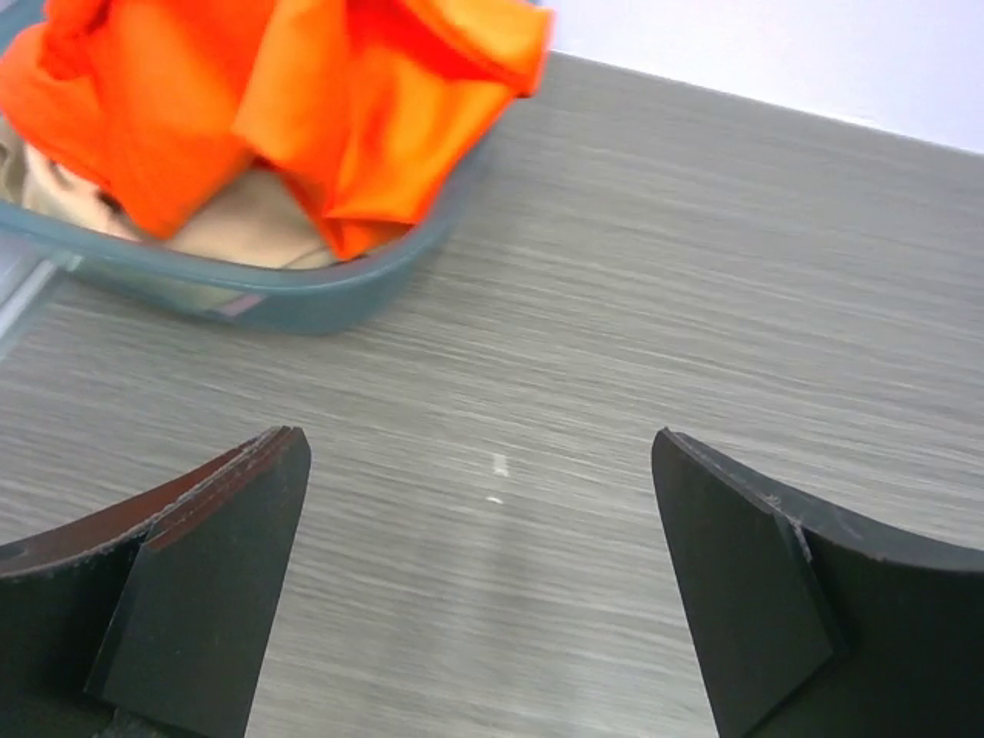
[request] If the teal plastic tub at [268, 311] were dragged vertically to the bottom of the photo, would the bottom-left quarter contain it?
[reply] yes
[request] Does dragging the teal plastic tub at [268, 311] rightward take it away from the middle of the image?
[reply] no
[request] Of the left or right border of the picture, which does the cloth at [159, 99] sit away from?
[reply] right
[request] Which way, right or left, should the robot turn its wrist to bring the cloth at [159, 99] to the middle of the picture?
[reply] left
